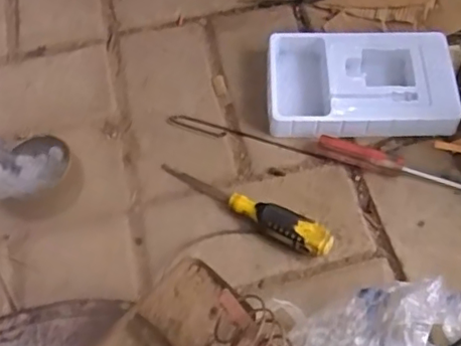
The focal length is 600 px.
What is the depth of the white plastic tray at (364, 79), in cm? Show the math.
Opposite edges: (267, 85), (458, 85)
Real size across the line of sight ≈ 18.6 cm
Apparent size = 458 − 267 = 191 px
Distance from the camera = focal length × real size / apparent size = 600 × 18.6 / 191 = 58.4 cm
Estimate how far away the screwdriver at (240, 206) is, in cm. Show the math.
Opposite edges: (163, 168), (333, 246)
Real size across the line of sight ≈ 16.0 cm
Apparent size = √((333 − 163)² + (246 − 168)²) = 187 px
Distance from the camera = focal length × real size / apparent size = 600 × 16.0 / 187 = 51.3 cm
